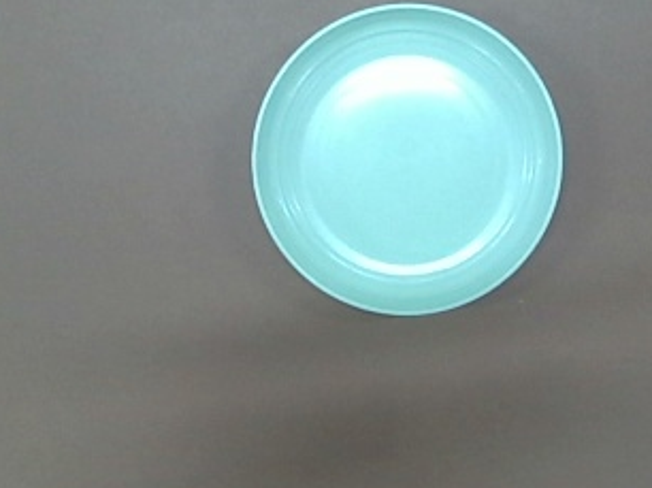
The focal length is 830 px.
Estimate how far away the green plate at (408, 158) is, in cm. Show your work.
Real size ~ 19.9 cm
Opposite edges: (250, 160), (563, 160)
Size in pixels = 563 - 250 = 313 px
Depth = focal length * real size / size in pixels = 830 * 19.9 / 313 = 52.8 cm
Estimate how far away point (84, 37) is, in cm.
54.1
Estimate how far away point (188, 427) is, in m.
0.579
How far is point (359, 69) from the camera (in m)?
0.537
